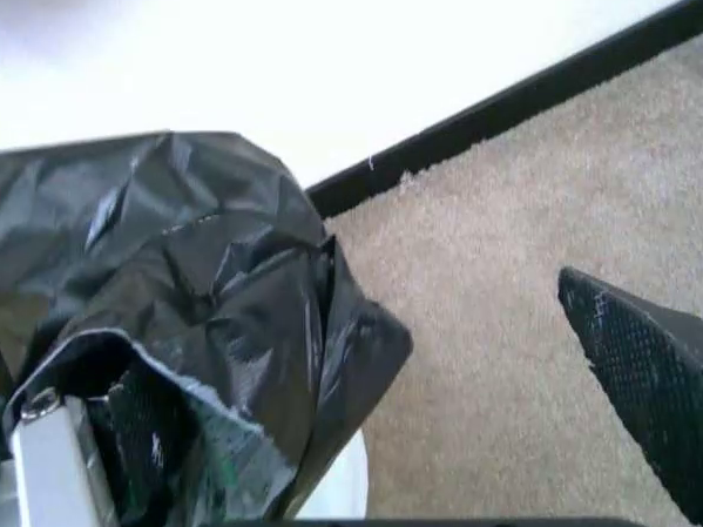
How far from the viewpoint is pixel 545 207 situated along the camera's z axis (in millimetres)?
488

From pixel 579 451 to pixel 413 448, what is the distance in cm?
15.4

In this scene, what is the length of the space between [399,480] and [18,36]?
537 millimetres

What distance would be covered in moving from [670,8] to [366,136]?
44.3 cm

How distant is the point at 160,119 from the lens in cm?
47.6

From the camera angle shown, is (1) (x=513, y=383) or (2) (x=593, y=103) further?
(2) (x=593, y=103)

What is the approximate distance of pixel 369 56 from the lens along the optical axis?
1.598 ft

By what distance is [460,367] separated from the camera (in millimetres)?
424

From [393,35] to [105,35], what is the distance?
1.101 feet

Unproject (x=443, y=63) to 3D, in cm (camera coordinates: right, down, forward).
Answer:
(12.3, -20.1, 51.3)

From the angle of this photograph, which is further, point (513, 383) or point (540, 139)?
point (540, 139)

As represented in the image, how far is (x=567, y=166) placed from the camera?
0.507m

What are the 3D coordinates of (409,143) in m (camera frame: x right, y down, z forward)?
(0.083, -0.130, 0.556)

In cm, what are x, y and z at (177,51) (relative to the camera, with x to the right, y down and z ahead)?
(-20.4, -18.7, 44.0)

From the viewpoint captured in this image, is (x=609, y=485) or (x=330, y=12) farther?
(x=330, y=12)

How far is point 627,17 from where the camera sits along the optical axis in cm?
53.1

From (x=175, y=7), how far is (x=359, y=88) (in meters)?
0.229

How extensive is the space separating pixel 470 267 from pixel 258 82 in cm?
31.7

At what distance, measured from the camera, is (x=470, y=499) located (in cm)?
36.1

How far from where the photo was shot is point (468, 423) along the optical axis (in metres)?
0.395

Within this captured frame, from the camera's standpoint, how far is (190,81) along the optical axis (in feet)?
1.511
